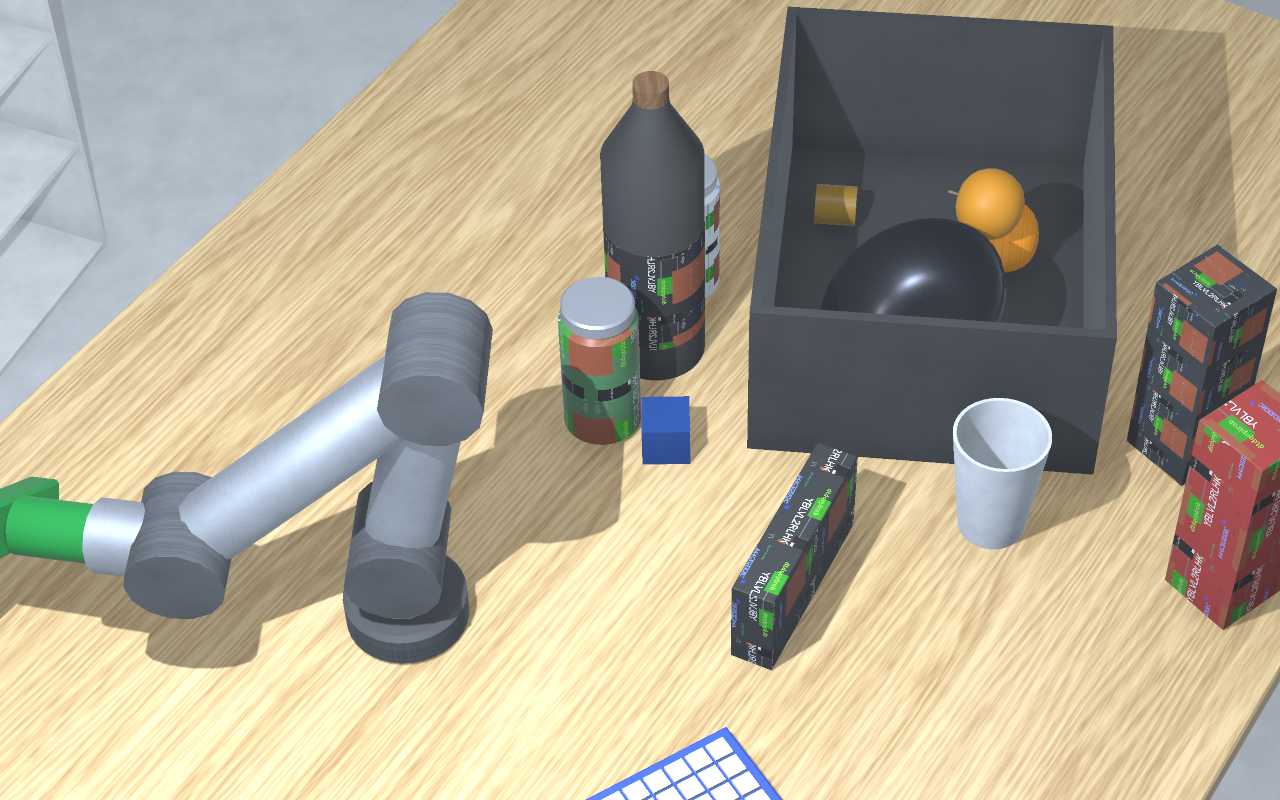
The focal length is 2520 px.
What distance separates the jar at (600, 360) from the camera?
[1] 4.29 m
[2] 0.52 m
[3] 2.12 m
[4] 1.05 m
Answer: [3] 2.12 m
Checking: how far is the box at (1231, 510) from my camera right now?
[1] 6.77 m
[2] 3.65 m
[3] 1.97 m
Answer: [3] 1.97 m
Depth reading at the surface at (271, 276)?
[1] 1.38 m
[2] 2.36 m
Answer: [2] 2.36 m
